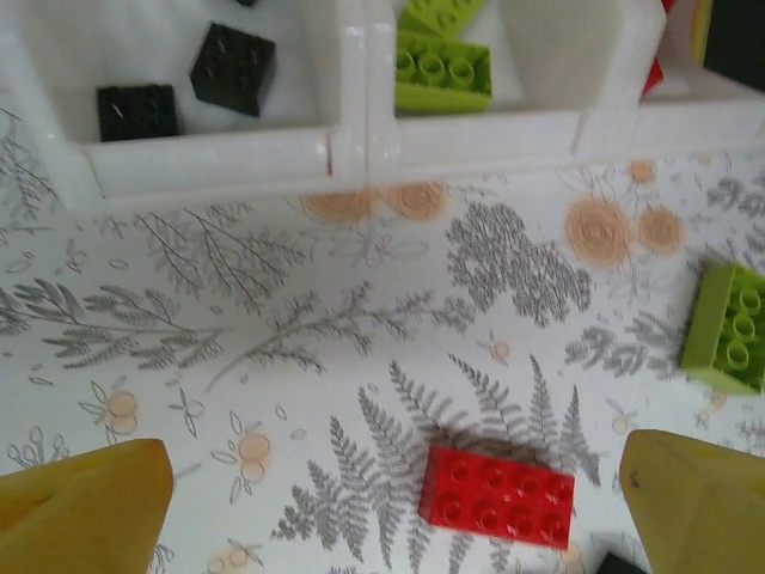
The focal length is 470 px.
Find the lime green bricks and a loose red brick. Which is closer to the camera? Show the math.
Lime green bricks: pixel (442, 74), depth ≈ 23.7 cm
Loose red brick: pixel (496, 496), depth ≈ 19.8 cm
Depths: 19.8 < 23.7
Answer: loose red brick
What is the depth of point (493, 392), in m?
0.228
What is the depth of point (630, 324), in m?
0.252
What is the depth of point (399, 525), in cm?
20.6
